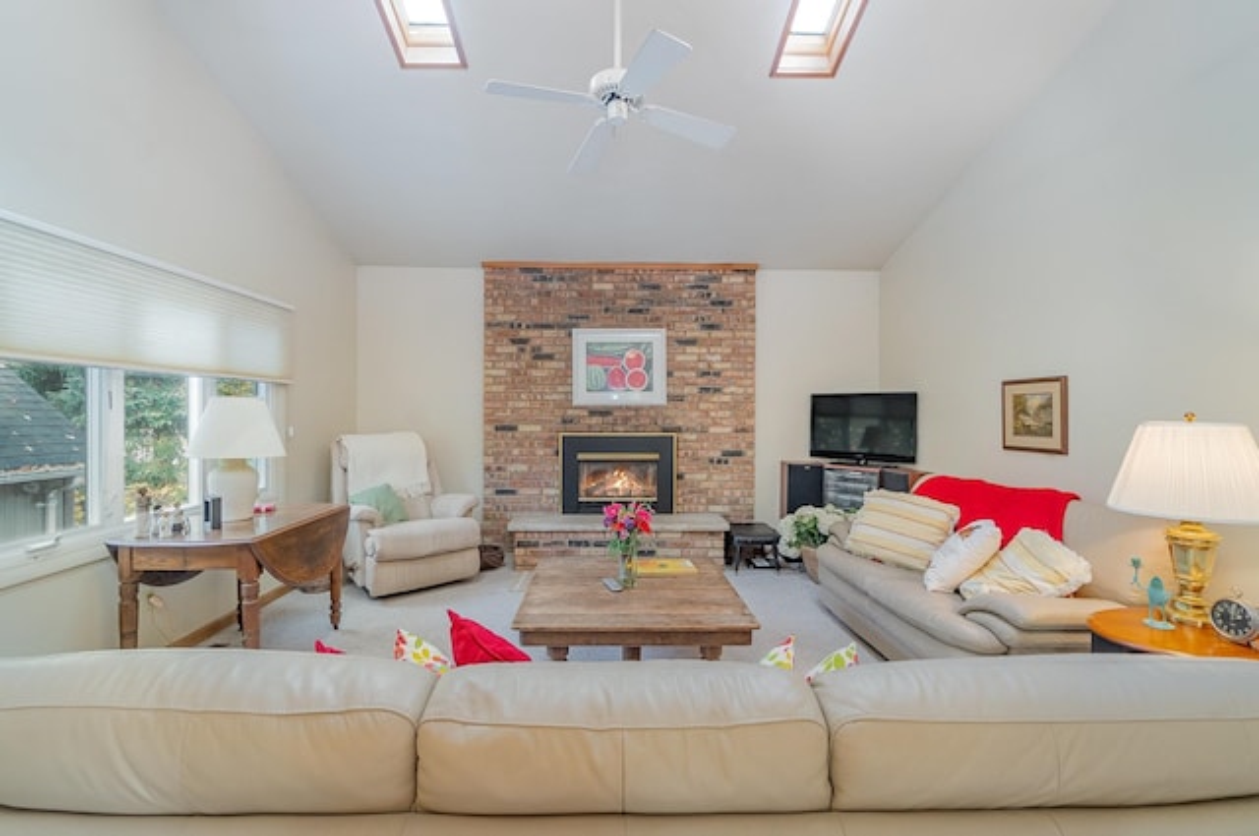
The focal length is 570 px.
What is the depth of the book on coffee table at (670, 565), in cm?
302.0
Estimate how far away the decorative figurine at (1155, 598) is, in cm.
184.8
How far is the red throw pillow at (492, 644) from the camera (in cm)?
119.5
